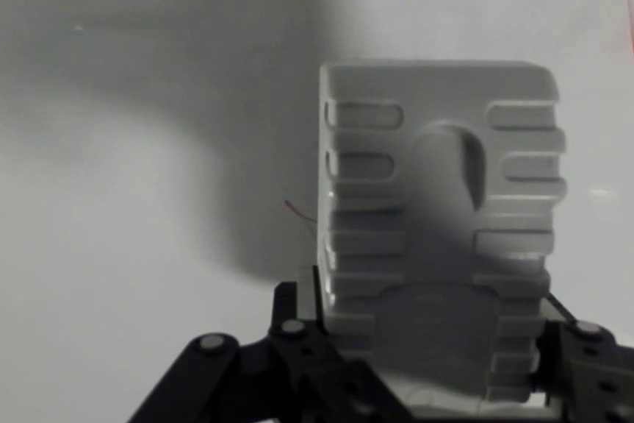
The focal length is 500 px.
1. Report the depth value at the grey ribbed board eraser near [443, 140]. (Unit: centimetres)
It's about 11.8 centimetres away.
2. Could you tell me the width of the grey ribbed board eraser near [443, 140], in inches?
Looks like 2.2 inches.
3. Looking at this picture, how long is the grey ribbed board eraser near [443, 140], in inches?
I'd put the grey ribbed board eraser near [443, 140] at 3.2 inches.
